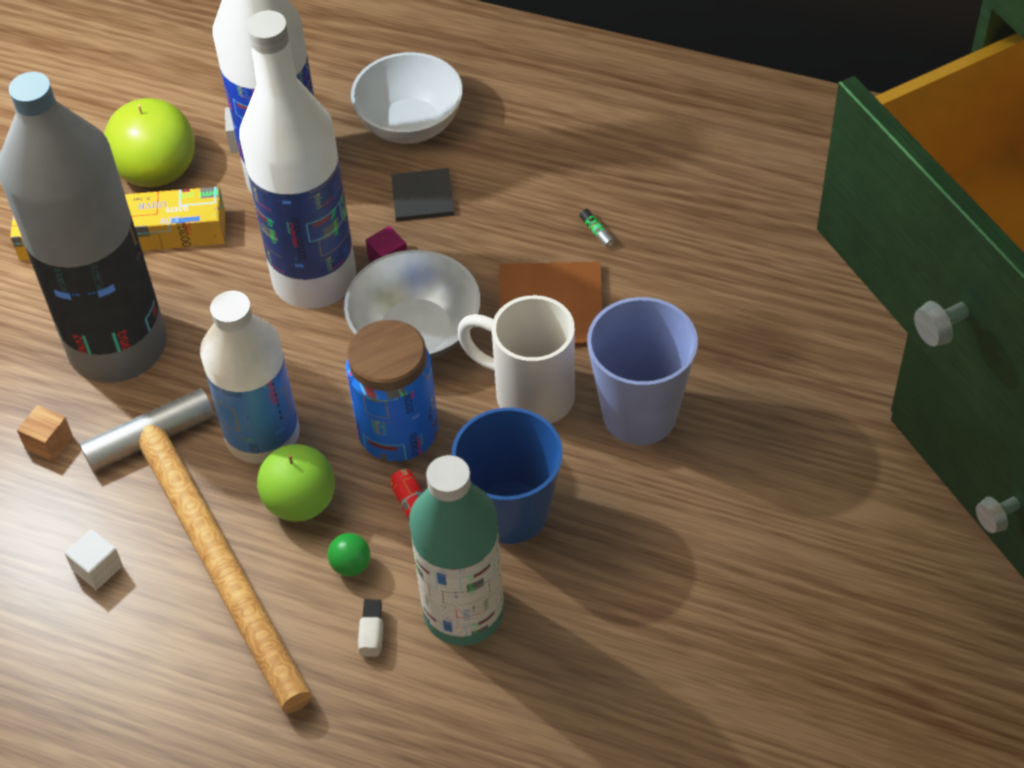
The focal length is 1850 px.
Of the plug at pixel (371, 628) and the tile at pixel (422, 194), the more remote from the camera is the tile.
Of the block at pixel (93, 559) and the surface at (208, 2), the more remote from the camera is the surface at (208, 2).
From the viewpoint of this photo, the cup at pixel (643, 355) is 1.5m away.
